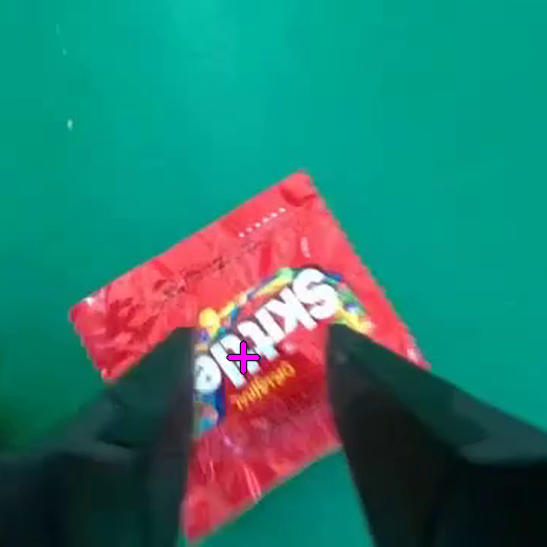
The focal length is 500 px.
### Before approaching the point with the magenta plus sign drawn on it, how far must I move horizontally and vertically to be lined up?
In the plane normal to the approach direction, the tool must move to align with the point with the magenta plus sign drawn on it by 3 millimetres to the left and 1 millimetre down.

